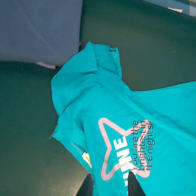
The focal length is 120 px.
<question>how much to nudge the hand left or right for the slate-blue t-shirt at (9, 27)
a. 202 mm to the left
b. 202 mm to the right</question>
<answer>a. 202 mm to the left</answer>
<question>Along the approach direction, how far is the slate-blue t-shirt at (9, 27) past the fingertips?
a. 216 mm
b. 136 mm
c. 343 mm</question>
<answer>a. 216 mm</answer>
